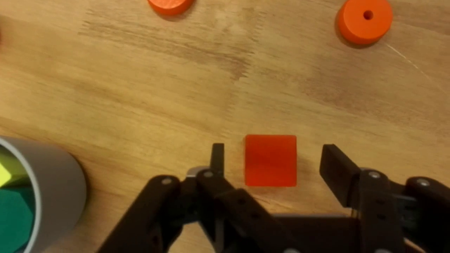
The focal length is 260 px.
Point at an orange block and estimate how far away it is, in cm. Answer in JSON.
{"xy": [271, 161], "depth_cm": 16.3}
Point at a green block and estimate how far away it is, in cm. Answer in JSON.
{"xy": [13, 218], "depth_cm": 15.1}
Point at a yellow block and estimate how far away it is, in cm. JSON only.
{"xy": [5, 176], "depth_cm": 15.5}
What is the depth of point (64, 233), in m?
0.170
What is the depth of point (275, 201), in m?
0.190
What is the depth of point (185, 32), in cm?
19.9
